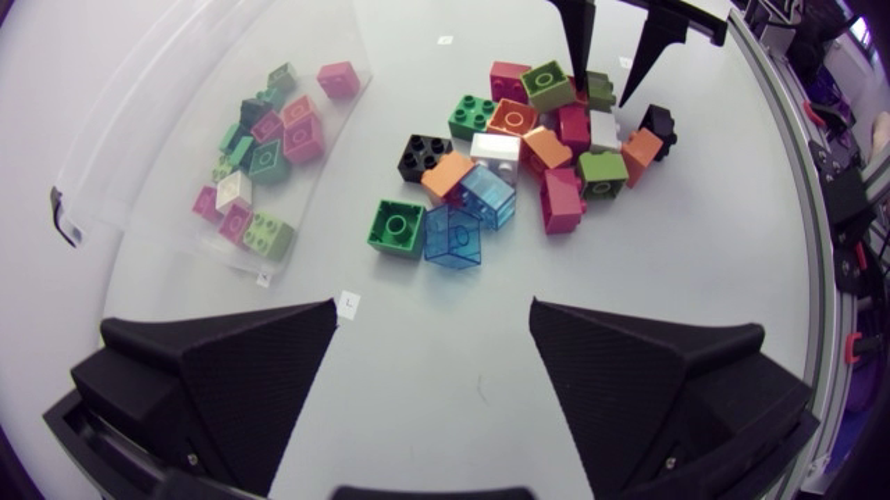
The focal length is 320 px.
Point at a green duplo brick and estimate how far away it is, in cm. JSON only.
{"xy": [545, 81], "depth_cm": 20.2}
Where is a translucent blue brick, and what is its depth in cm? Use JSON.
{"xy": [452, 247], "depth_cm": 18.2}
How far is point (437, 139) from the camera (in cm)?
22.2
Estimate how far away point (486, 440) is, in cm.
16.0
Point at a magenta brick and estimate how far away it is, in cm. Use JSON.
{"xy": [338, 78], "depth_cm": 24.3}
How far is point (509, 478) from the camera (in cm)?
14.7
